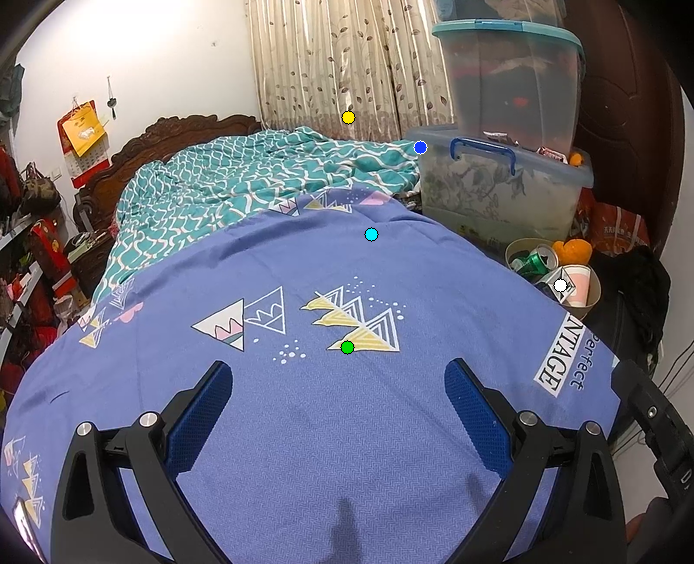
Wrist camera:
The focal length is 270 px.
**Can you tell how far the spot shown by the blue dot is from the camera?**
The image puts the spot shown by the blue dot at a depth of 569 millimeters.

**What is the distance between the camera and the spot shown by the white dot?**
Relative to the camera, the spot shown by the white dot sits at a depth of 315 millimeters.

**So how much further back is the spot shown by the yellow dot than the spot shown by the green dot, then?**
The front-to-back separation from the spot shown by the green dot back to the spot shown by the yellow dot is 1144 millimeters.

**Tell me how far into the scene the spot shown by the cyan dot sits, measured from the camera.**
From where the picture was taken, the spot shown by the cyan dot is about 487 millimeters away.

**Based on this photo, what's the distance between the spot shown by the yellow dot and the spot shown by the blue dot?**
The distance from the spot shown by the yellow dot to the spot shown by the blue dot is 1156 millimeters.

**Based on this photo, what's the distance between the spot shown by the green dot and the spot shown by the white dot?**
The spot shown by the green dot and the spot shown by the white dot are 345 millimeters apart.

